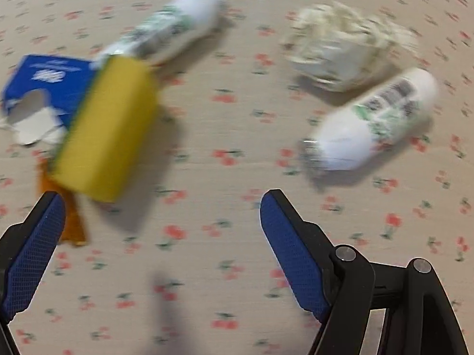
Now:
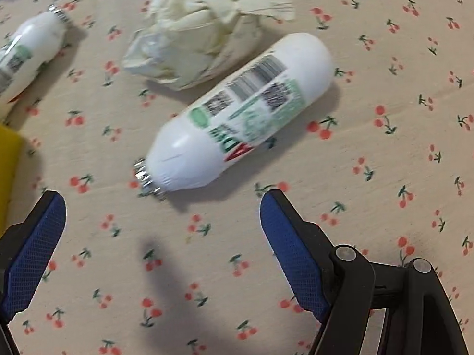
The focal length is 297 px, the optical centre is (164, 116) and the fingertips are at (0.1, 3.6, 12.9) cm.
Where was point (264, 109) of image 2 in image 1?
[404, 118]
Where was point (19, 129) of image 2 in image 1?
[156, 95]
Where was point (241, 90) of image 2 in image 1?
[389, 99]
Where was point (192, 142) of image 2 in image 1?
[356, 130]
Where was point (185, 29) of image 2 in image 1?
[357, 44]
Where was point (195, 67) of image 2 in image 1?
[351, 76]
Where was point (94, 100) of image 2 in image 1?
[244, 84]
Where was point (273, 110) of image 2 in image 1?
[408, 119]
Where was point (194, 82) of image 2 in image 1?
[345, 87]
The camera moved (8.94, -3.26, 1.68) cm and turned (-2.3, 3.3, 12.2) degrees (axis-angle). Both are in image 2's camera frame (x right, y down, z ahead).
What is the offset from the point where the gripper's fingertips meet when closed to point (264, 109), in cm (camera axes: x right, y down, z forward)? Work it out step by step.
Match in image 1: (404, 118)
Lens distortion: too large to triangulate
Depth by eye: about 13.4 cm
Right of the camera: about 4.7 cm
Down from the camera: about -0.3 cm
From the fingertips = (right, down, depth) - fingertips = (4.7, -0.3, 13.4) - (0.1, 3.6, 12.9) = (4.6, -3.9, 0.5) cm
Would the fingertips close on that exact spot? no
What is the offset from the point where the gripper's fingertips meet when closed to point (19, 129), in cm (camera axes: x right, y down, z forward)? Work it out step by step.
Match in image 1: (156, 95)
Lens distortion: too large to triangulate
Depth by eye: about 21.4 cm
Right of the camera: about -11.4 cm
Down from the camera: about 1.0 cm
From the fingertips = (right, down, depth) - fingertips = (-11.4, 1.0, 21.4) - (0.1, 3.6, 12.9) = (-11.5, -2.6, 8.5) cm
Would the fingertips close on that exact spot? no
